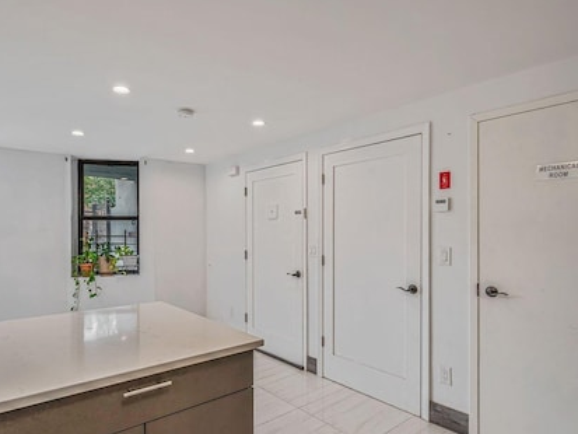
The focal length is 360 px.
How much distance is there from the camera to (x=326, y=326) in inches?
130

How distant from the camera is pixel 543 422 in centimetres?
215

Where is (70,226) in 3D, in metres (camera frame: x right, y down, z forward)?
(-2.75, 0.12, 4.24)

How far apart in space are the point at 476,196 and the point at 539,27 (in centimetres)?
96

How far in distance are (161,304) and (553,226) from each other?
2.28m

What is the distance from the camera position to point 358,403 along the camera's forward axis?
2824 mm

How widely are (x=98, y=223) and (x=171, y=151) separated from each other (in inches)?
56.4

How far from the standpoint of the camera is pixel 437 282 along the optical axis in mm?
2624

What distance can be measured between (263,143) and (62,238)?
9.04ft

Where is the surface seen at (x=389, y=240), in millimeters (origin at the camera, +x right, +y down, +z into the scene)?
(771, 192, 2896)

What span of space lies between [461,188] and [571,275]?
0.78 metres

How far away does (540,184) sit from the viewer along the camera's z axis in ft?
7.33

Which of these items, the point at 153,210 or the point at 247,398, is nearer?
the point at 247,398

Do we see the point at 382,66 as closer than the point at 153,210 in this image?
Yes

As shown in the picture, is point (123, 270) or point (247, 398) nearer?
point (247, 398)

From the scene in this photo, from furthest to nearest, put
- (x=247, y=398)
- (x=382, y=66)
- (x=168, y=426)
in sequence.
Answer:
(x=382, y=66) > (x=247, y=398) > (x=168, y=426)

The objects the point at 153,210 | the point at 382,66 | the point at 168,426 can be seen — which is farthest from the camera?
the point at 153,210

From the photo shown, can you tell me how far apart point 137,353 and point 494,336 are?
216 cm

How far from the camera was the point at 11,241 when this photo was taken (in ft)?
12.5

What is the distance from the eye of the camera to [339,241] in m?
3.24

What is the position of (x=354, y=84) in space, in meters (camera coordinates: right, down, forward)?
(0.41, -0.84, 2.43)

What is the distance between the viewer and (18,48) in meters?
1.76

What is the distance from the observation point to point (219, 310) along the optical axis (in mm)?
4651
